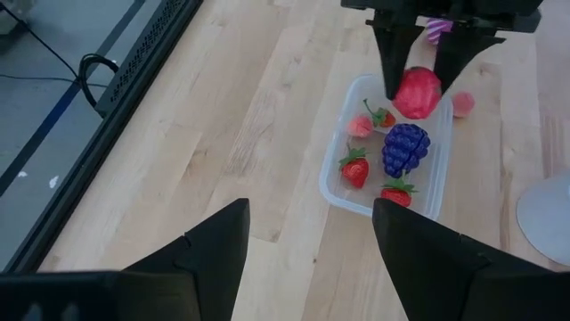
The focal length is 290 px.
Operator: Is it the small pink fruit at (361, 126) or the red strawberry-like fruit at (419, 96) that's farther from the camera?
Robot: the small pink fruit
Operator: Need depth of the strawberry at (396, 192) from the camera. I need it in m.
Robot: ~0.313 m
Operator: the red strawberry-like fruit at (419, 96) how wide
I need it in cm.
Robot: ~4.0 cm
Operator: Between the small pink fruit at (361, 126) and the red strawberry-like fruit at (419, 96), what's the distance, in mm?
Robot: ~91 mm
